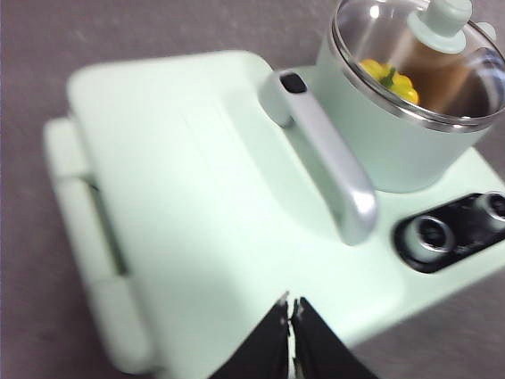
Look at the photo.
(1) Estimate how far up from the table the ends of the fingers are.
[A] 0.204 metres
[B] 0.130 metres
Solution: [A]
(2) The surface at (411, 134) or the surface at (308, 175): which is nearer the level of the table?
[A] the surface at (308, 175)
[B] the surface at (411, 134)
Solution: [A]
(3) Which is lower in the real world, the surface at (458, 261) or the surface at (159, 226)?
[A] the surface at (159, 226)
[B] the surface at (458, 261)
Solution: [B]
